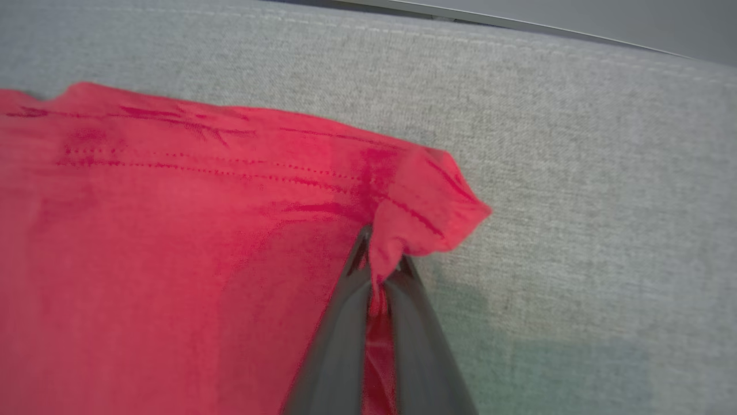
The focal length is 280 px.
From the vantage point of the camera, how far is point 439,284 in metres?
0.10

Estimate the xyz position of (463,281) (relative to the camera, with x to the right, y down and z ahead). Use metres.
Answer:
(0.032, 0.025, 0.095)

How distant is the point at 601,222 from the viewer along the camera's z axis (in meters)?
0.10

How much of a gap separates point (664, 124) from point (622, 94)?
19 mm

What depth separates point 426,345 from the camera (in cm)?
6.1

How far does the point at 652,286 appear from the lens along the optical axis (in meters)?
0.09

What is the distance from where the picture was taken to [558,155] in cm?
10.2

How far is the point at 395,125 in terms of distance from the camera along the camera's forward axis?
10.5 centimetres

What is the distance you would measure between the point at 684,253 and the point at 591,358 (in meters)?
0.05

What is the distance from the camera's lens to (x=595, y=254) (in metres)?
0.10

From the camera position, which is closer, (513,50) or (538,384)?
(538,384)

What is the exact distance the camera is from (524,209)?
3.90 inches

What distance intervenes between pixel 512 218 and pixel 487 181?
15 mm

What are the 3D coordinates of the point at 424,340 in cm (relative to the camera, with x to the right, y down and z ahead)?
(1.2, 2.9, 6.2)

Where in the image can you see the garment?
(173,242)
